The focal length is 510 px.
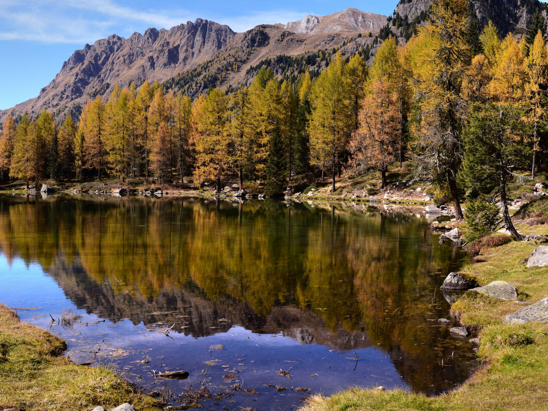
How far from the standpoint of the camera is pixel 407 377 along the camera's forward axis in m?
12.9

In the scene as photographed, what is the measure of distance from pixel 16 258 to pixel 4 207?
129 ft

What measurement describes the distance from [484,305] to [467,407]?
8.66 m

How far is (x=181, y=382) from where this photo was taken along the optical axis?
1227 centimetres

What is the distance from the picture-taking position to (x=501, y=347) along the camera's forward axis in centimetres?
1380

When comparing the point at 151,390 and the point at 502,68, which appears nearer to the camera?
the point at 151,390

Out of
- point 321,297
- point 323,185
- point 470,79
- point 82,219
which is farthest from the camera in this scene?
point 323,185

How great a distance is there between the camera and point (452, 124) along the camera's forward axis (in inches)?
1465

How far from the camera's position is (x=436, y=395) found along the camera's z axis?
11.6 m

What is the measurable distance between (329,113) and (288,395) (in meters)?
66.0

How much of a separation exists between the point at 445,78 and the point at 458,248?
40.7 feet

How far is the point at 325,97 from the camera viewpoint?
7656 cm

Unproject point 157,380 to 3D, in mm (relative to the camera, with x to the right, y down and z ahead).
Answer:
(-2808, 4228, 12351)

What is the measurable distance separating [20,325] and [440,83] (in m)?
31.2

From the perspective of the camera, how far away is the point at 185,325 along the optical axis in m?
17.2

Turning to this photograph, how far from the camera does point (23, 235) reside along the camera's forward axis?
3851cm

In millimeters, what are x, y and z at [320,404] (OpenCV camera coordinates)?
(932, 3954, 10159)

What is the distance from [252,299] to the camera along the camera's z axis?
20.7 m

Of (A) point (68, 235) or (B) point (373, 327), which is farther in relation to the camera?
(A) point (68, 235)

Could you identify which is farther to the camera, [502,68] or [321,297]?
[502,68]

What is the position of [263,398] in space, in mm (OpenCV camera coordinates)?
(-222, 4317, 11440)

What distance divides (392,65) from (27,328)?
6116cm

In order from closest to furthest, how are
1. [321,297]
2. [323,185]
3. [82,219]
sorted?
[321,297] → [82,219] → [323,185]
